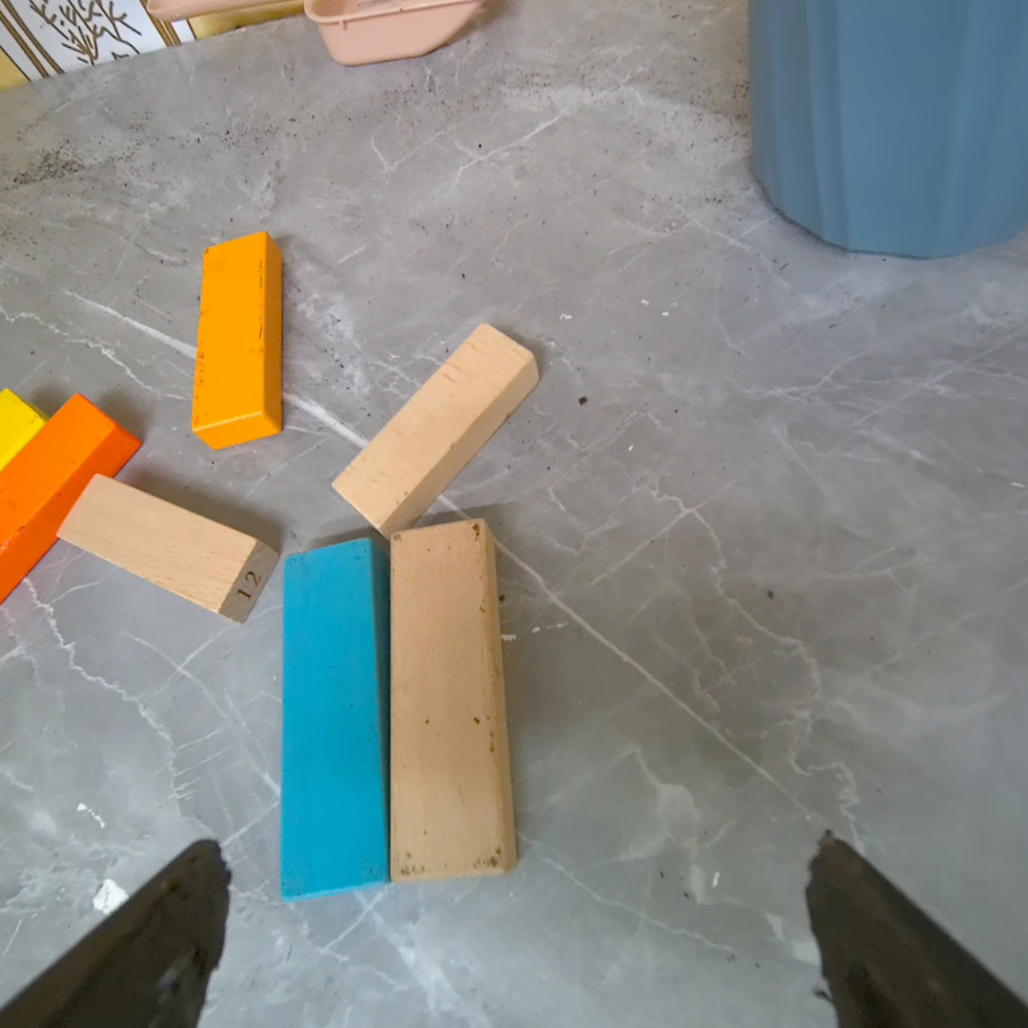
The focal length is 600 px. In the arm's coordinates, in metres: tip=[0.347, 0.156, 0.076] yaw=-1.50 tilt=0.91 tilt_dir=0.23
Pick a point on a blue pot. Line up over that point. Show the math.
Blue pot: at (936, 116)
Going straight down, the gripper lands at: (556, 858)
Error right in the image: about 0.109 m
Error up in the image: about 0.163 m
Image right, in the arm's axes = (cos(yaw), sin(yaw)) = (cos(-1.50), sin(-1.50)) = (0.071, -0.997)
Image up, in the arm's axes = (-sin(yaw), cos(yaw)) = (0.997, 0.071)
Move = error right * image right + error up * image up = 0.109 * (0.071, -0.997) + 0.163 * (0.997, 0.071) = (0.170, -0.097) m
New position = tip + move = (0.347, 0.156) + (0.170, -0.097) = (0.517, 0.059) m
Distance to move = sqrt(0.170^2 + (-0.097)^2) = 0.196 m
Already lined up (within 0.02 m)? 0.196 >= 0.02, so no
